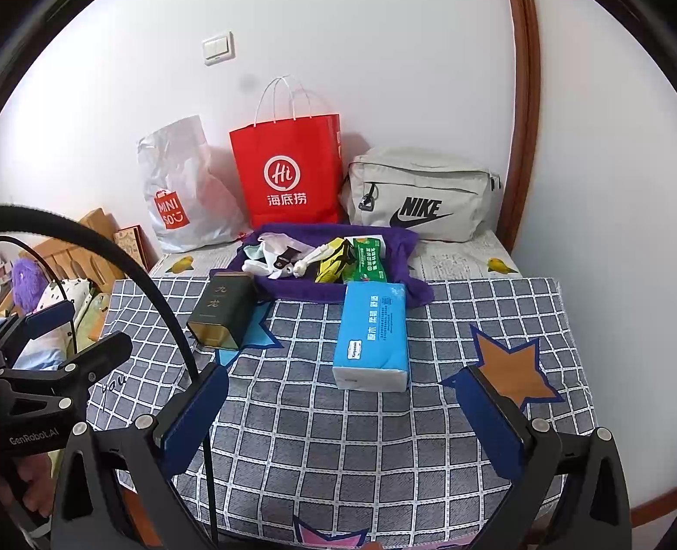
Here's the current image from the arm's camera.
- Give me the range from the camera to the beige Nike bag at (420,198). Report lengths in centimeters.
- 55.2 cm
- The blue tissue pack at (372,337) nearer to the lens than the yellow pouch at (331,263)? True or false?
- True
- The green packet at (370,256) — depth in centimeters?
- 49.6 cm
- Between the spot at pixel (423,120) and the purple cloth tray at (400,264), which is at greater depth?
- The spot at pixel (423,120)
- Please give distance of the yellow pouch at (331,263) from the purple cloth tray at (400,264). Report lengths in centimeters.
- 12.6 cm
